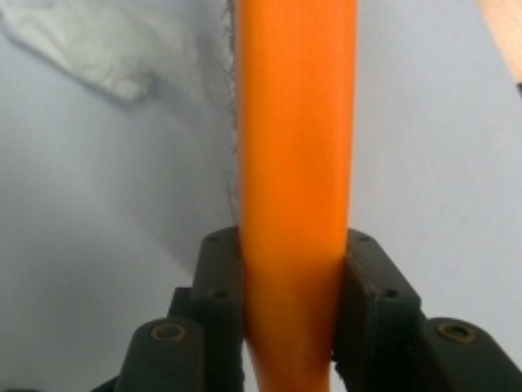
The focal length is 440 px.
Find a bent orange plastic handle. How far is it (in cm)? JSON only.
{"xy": [296, 37], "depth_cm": 7.8}
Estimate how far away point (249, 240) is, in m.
0.090
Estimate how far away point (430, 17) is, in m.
0.187
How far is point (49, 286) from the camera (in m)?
0.150
